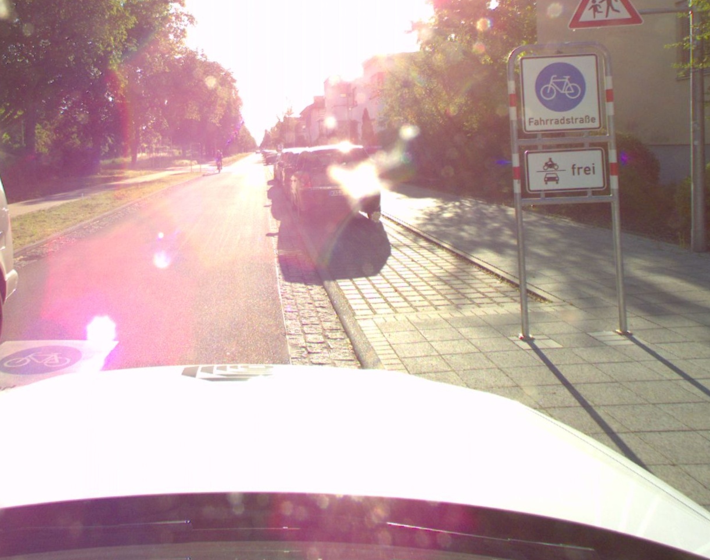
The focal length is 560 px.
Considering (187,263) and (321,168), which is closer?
(187,263)

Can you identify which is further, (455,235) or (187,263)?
(455,235)

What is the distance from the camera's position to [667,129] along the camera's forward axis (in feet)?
42.4

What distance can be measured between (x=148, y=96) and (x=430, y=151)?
2337 centimetres

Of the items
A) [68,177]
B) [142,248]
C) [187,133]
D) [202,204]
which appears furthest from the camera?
[187,133]

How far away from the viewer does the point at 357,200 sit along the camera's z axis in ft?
38.0

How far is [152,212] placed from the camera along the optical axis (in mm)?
14672

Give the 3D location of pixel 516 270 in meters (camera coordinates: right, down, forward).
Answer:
(1.76, -0.17, 7.24)

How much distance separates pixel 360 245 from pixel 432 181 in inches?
518

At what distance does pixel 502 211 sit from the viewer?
40.0 feet

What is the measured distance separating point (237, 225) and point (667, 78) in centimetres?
922

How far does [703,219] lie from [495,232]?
102 inches

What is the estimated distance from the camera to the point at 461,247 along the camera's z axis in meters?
8.76

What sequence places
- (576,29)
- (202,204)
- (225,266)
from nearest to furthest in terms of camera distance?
(576,29) < (225,266) < (202,204)

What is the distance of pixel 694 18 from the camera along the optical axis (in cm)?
724

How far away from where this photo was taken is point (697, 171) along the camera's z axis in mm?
7662

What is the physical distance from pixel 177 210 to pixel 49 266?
759 centimetres

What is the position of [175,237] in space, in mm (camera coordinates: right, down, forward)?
(-3314, -693, 10149)

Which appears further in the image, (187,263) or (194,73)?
(194,73)

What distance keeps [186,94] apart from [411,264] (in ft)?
116

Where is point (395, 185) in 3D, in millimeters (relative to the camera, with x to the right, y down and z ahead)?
(1321, -3247, 20545)

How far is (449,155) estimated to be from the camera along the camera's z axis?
2439 cm

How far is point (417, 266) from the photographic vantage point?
776 cm
